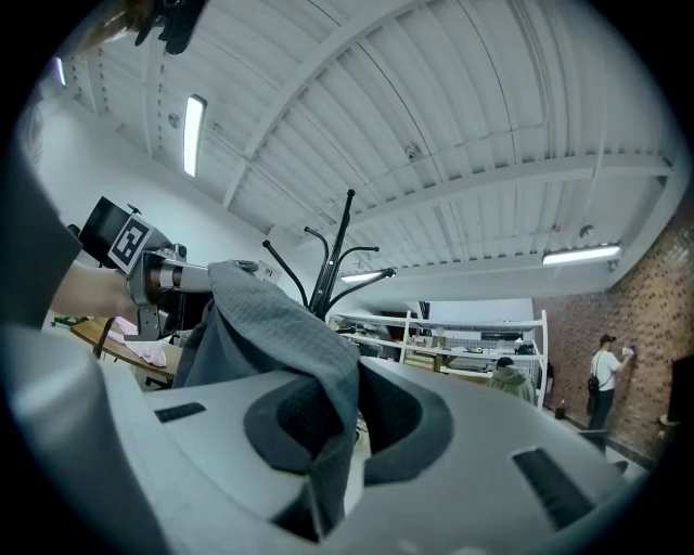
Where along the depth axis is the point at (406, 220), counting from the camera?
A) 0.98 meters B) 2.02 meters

B

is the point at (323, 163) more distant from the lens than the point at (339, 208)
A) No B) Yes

A

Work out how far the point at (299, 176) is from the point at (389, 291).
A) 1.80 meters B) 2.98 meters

B

